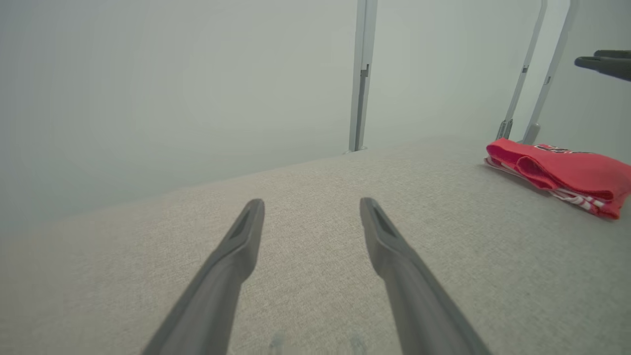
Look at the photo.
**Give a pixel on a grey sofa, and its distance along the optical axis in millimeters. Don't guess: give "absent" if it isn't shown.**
absent

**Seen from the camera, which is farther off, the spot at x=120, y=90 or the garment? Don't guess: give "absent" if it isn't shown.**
spot at x=120, y=90

